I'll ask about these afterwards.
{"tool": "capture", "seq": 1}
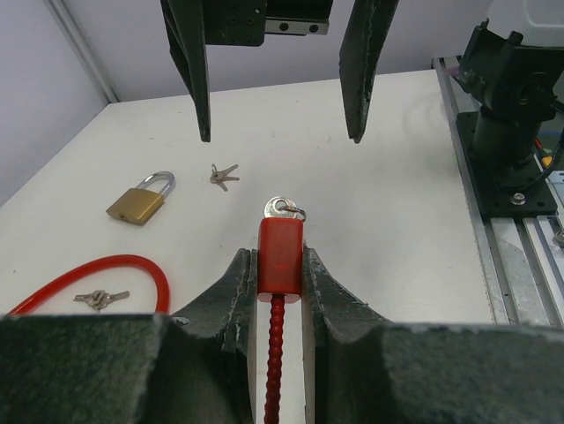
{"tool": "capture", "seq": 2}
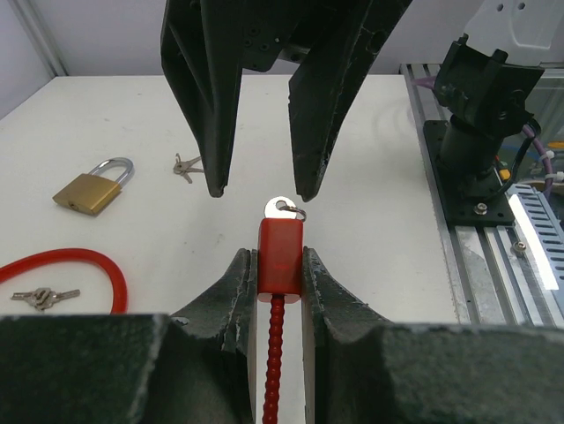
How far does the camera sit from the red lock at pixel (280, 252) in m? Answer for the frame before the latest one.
0.135

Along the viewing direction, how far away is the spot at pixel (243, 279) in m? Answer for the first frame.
0.105

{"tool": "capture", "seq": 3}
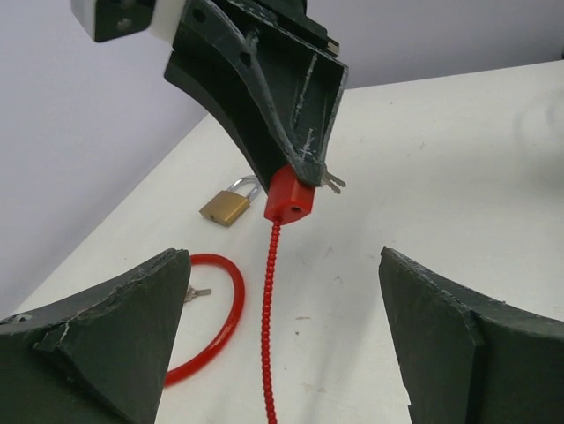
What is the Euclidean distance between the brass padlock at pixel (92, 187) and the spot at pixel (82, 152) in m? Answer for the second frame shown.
0.121

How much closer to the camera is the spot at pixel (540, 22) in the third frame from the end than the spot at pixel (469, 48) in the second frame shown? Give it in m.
0.047

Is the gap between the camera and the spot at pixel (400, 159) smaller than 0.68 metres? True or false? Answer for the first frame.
true

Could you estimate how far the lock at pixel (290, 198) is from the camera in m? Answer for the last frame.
0.199

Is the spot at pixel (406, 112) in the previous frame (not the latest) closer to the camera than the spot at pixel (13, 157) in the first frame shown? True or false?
true

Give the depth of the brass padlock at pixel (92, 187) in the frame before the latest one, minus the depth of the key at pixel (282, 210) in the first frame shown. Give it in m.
0.274

